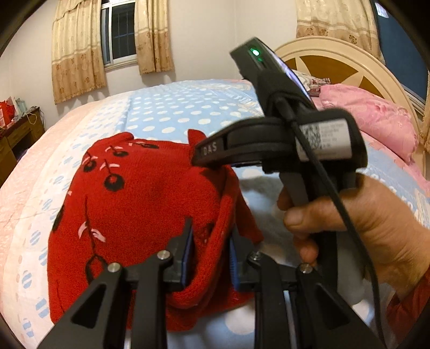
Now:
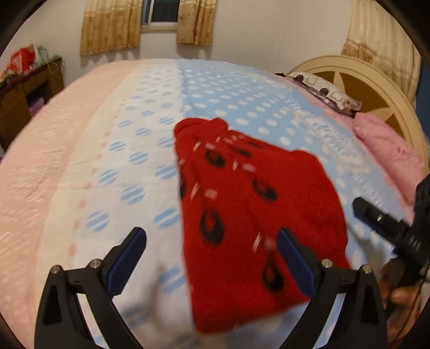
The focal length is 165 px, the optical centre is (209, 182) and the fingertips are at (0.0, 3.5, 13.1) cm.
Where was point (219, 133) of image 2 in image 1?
[113, 144]
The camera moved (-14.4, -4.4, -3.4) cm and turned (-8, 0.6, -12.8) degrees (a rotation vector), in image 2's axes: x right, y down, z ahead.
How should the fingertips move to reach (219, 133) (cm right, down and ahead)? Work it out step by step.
In image 1: (113, 144)
Lens distortion: too large to triangulate
Estimated depth: about 24.5 cm
Right of the camera: about 1.6 cm
Down from the camera: about -7.6 cm
Offset = (right, down, depth) - fingertips = (1.6, -7.6, 24.5) - (0.0, 3.5, 13.1) = (1.6, -11.1, 11.4) cm
Is that point where the fingertips would close? no
